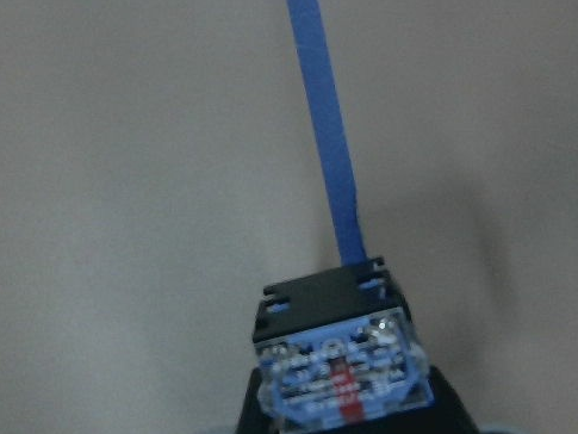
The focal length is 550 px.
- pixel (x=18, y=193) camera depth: 8.2 inches
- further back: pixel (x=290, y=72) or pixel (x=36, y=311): Pixel (x=36, y=311)
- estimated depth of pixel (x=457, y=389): 7.5 inches
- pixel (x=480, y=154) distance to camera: 7.0 inches
